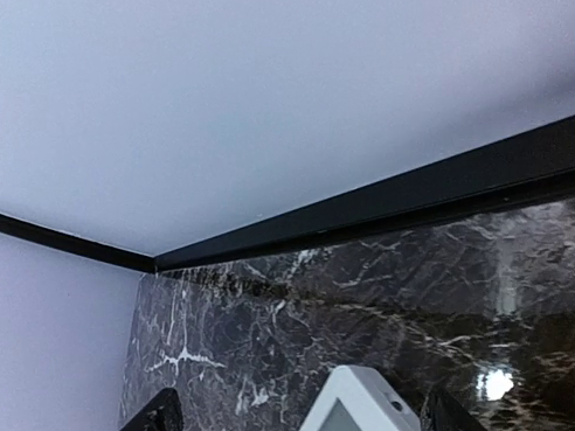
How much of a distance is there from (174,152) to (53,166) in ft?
0.462

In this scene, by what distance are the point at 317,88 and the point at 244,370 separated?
0.181m

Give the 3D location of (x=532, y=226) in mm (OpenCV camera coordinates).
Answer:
(74, 4, 105)

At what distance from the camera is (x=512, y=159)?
128mm

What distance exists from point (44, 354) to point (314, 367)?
64.8 cm

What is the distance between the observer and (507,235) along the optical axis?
0.369 feet

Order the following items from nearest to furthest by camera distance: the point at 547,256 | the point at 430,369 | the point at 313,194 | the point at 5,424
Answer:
the point at 547,256 < the point at 430,369 < the point at 313,194 < the point at 5,424

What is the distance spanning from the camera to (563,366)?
8.4 cm

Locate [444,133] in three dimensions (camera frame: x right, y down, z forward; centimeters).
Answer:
(6.2, -3.2, 14.7)

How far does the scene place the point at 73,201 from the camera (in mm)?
388

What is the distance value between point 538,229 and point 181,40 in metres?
0.128

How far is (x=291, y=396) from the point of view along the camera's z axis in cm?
19.0

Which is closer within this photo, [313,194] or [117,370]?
[313,194]

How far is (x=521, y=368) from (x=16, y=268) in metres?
0.763

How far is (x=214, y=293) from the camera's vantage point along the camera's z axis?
321 millimetres

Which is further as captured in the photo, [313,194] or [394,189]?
[313,194]

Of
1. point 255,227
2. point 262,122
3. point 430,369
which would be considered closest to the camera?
point 430,369

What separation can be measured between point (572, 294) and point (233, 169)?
0.607 ft

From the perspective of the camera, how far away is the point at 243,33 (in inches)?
4.50

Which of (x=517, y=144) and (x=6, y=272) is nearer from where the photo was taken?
(x=517, y=144)

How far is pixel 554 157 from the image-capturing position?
4.35 inches

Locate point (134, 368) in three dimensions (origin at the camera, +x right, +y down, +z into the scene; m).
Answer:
(-0.231, 0.232, 0.548)

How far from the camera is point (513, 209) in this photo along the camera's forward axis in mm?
113
